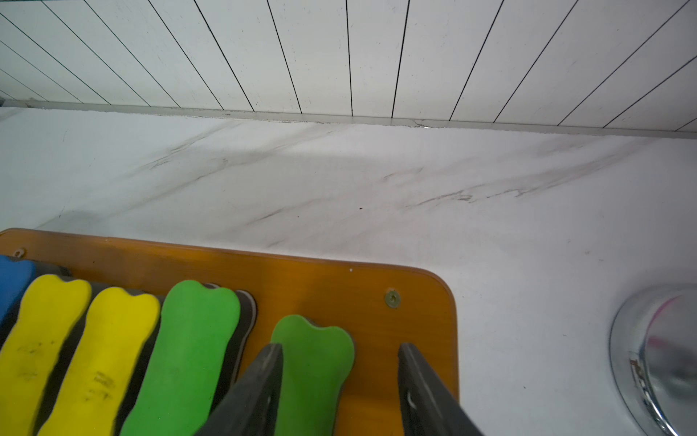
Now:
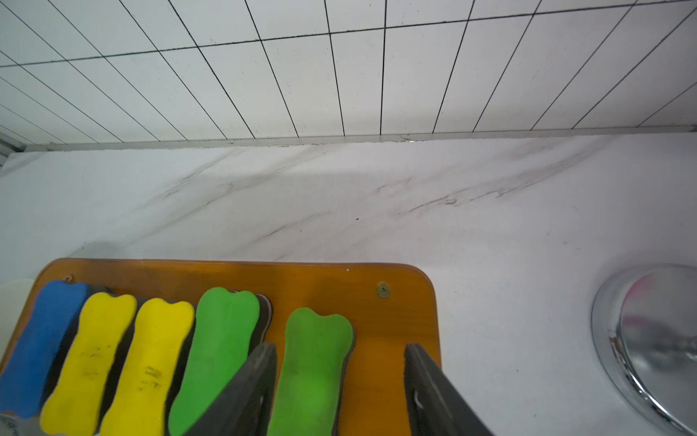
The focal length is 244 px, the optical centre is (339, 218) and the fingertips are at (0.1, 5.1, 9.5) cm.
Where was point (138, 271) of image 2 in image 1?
[101, 251]
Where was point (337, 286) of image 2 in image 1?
[337, 288]
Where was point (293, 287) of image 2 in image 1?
[284, 286]
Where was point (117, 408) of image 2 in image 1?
[56, 421]
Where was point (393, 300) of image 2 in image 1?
[404, 312]
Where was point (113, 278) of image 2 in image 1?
[72, 257]
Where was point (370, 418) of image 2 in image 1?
out of view
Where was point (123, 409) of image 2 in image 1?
[63, 423]
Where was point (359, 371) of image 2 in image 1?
[356, 394]
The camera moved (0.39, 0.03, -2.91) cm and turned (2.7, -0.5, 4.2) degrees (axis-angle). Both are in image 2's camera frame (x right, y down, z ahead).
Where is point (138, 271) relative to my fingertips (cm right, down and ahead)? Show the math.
In image 1: (101, 251)
Lens distortion: small
Without the rotation = (101, 251) rotated by (-2.7, 0.5, -4.2) degrees = (106, 280)
Disparity in x = 106 − 138 = -32 px
Pixels from centre = 106 − 339 = -233 px
Depth = (focal length × move right − pixels from centre × move ahead) ÷ disparity = (244 × 0.39 − (-233) × (-2.91)) ÷ (-32) = (95.16 − 678.03) ÷ (-32) = -582.87 ÷ (-32) = 18.2 cm
Right of the camera ≈ -15.0 cm
Down from the camera ≈ 3.7 cm
From the fingertips = (right, down, depth) − fingertips = (-15.0, 3.7, 18.2) − (0.1, 5.1, 9.5) = (-15.1, -1.4, 8.7) cm
Is that point where the fingertips would close? no
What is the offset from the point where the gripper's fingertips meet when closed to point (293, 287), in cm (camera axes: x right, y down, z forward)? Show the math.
In image 1: (284, 286)
Lens distortion: small
Without the rotation = (284, 286) rotated by (-2.7, 0.5, -4.2) degrees = (291, 302)
Disparity in y = 302 − 287 = 15 px
Pixels from centre = 302 − 218 = 84 px
Depth = (focal length × move down − pixels from centre × move ahead) ÷ disparity = (244 × 0.03 − 84 × (-2.91)) ÷ 15 = (7.32 − (-244.44)) ÷ 15 = 251.76 ÷ 15 = 16.8 cm
Right of the camera ≈ -3.1 cm
Down from the camera ≈ 4.4 cm
From the fingertips = (right, down, depth) − fingertips = (-3.1, 4.4, 16.8) − (0.1, 5.1, 9.5) = (-3.2, -0.7, 7.3) cm
Is that point where the fingertips would close? no
